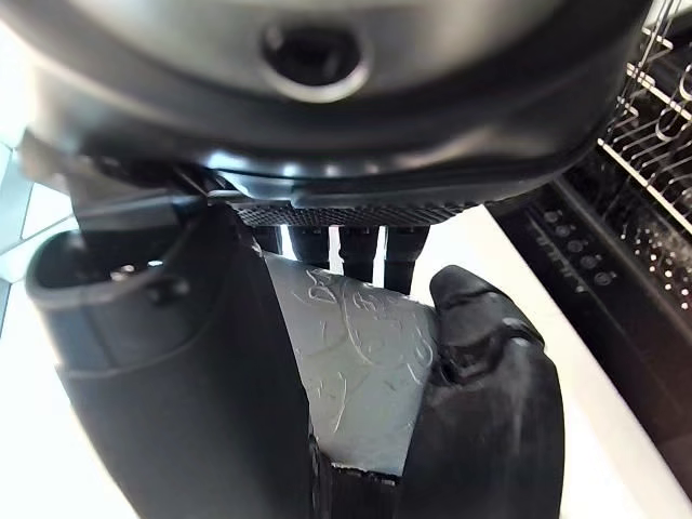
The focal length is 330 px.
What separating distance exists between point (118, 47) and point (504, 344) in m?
0.107

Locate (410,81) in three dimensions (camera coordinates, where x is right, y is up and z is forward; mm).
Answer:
(10, 29, 50)

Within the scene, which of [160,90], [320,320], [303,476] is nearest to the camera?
[160,90]

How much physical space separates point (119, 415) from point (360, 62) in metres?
0.066

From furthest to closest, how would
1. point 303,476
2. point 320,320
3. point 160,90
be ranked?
point 320,320
point 303,476
point 160,90

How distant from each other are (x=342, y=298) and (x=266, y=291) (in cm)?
4.2

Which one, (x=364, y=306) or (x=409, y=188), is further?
(x=364, y=306)

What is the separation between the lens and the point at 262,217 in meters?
0.070

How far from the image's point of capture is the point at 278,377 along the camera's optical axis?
0.219ft

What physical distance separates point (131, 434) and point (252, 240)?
38 mm

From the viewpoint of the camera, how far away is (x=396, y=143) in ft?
0.182

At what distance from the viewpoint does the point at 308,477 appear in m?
0.073

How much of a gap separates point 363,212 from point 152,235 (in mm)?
39

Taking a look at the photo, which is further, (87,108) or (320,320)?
(320,320)

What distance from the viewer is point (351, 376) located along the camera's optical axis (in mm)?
94

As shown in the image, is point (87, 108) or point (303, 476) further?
point (303, 476)

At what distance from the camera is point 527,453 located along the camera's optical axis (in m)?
0.088

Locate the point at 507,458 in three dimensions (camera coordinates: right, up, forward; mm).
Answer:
(44, -51, 89)

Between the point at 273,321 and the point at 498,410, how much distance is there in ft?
0.226

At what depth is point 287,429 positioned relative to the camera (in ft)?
0.223

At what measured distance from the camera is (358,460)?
9.0 centimetres

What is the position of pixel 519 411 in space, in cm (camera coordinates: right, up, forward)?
(4.8, -3.8, 9.0)

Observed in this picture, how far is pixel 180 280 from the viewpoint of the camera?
0.048 m
